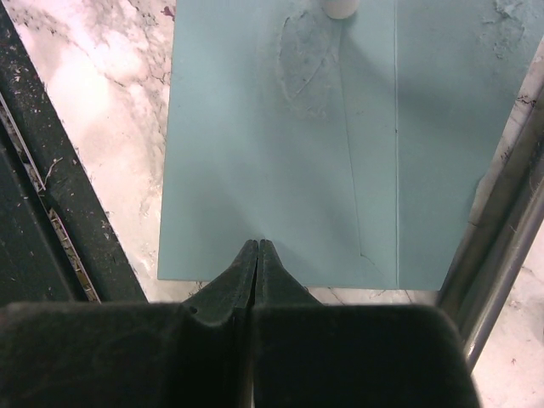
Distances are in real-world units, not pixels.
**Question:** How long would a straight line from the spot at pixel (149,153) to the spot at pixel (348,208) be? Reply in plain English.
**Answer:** The distance from the spot at pixel (149,153) to the spot at pixel (348,208) is 99 mm.

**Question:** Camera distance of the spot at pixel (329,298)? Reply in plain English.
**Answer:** The estimated depth of the spot at pixel (329,298) from the camera is 151 mm.

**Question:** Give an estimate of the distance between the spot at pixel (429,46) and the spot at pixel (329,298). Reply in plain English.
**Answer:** The distance separating the spot at pixel (429,46) and the spot at pixel (329,298) is roughly 131 mm.

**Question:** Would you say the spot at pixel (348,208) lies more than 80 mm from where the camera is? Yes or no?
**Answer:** Yes.

